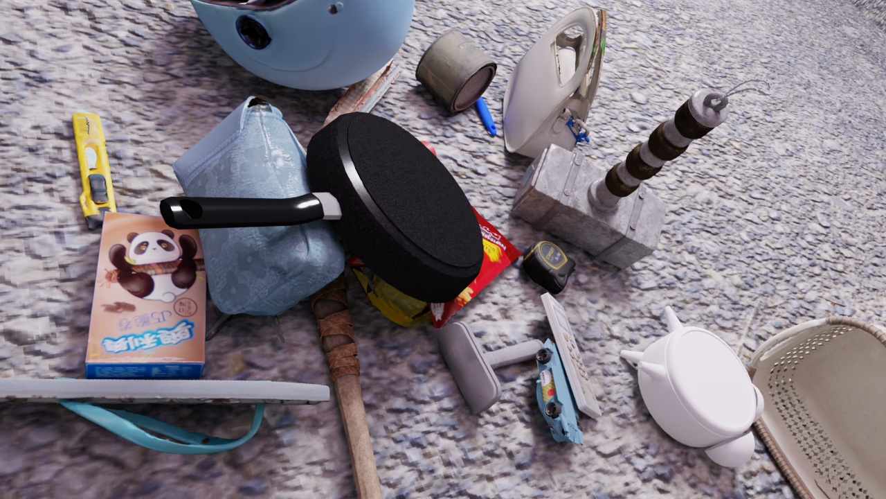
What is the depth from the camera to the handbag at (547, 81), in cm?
87.2
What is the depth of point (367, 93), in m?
0.777
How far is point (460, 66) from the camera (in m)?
0.842
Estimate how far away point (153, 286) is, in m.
0.532
